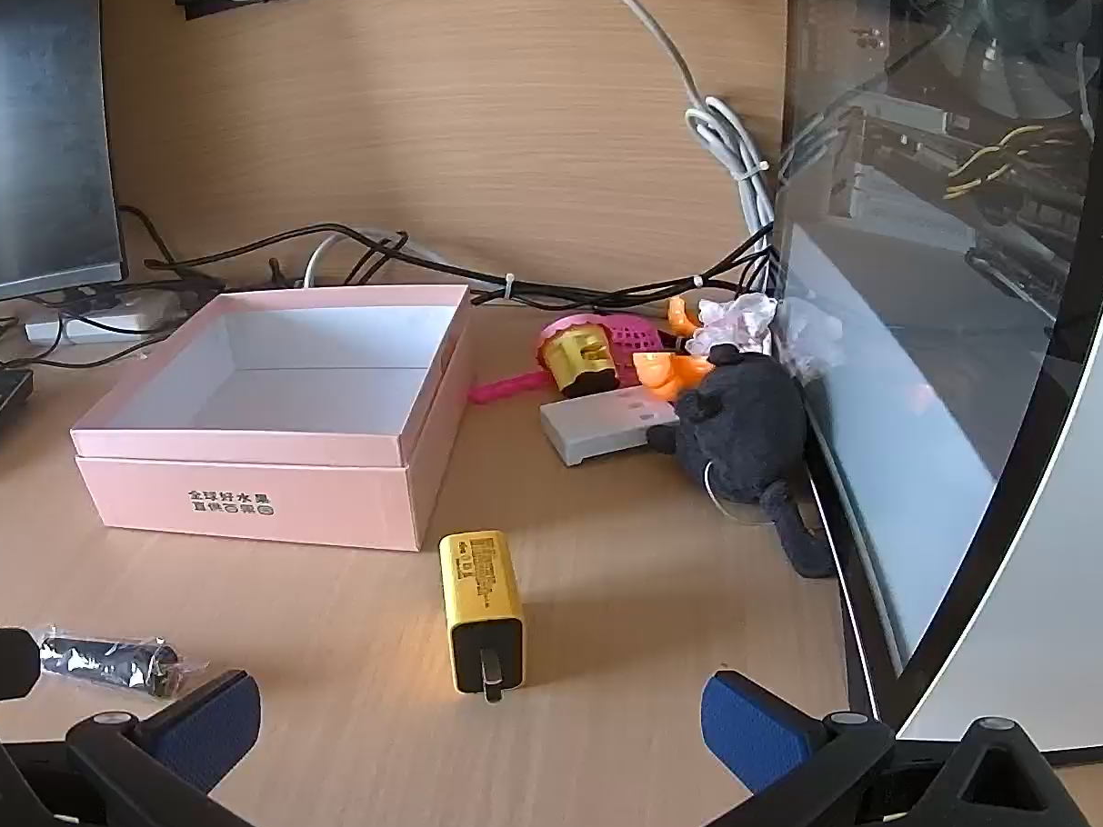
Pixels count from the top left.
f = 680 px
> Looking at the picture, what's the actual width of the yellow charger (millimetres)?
Approximately 28 millimetres
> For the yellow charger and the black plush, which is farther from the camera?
The black plush
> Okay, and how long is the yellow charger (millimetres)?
Approximately 70 millimetres
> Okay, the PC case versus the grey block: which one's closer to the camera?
The PC case
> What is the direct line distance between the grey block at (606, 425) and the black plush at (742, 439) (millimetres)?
Approximately 89 millimetres
